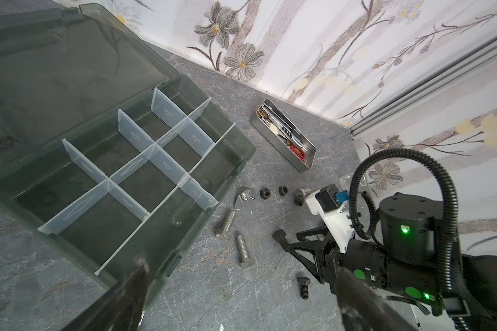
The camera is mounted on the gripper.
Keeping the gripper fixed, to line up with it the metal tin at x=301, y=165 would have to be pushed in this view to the left.
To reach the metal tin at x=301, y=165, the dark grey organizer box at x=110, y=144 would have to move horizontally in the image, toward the right.
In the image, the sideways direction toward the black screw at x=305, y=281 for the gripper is right.
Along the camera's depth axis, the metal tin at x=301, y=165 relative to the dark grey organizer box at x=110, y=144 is farther.
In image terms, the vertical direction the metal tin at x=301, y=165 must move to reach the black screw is down.
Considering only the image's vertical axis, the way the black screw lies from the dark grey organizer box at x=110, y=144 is down.
